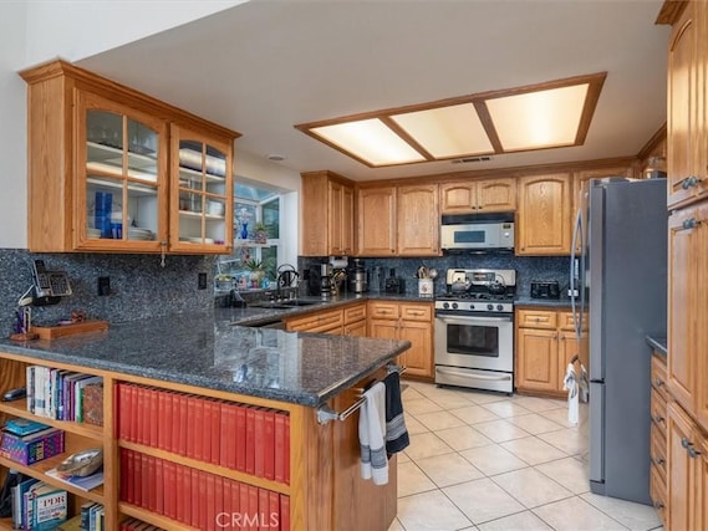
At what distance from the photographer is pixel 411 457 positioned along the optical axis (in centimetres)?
262

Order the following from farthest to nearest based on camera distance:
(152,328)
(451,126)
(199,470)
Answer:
(451,126)
(152,328)
(199,470)

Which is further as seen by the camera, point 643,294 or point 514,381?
point 514,381

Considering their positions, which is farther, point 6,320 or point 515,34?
point 6,320

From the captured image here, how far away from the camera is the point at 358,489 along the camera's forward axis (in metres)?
1.60

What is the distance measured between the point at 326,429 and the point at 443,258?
3.63m

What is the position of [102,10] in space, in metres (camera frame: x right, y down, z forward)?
(-1.14, -1.16, 1.88)

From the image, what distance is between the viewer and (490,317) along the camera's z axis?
3.86 meters

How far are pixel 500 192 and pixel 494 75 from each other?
230cm

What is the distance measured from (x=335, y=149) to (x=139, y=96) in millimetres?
1547

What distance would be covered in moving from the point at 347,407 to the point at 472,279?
3.35 meters

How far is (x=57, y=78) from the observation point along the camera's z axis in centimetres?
204

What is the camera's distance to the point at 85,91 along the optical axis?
2.09 m

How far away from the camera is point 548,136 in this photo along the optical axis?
9.89ft

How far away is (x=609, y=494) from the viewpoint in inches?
84.7

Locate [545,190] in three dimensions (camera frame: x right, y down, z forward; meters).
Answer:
(1.93, -0.75, 3.96)

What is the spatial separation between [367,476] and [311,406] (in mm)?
455

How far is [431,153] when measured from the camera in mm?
3540

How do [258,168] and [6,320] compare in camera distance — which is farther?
[258,168]

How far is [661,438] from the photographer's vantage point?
1835mm

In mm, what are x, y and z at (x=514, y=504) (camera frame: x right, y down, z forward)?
(858, 1273, 2108)

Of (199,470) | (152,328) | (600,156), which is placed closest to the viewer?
(199,470)

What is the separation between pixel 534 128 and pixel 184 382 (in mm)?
2751
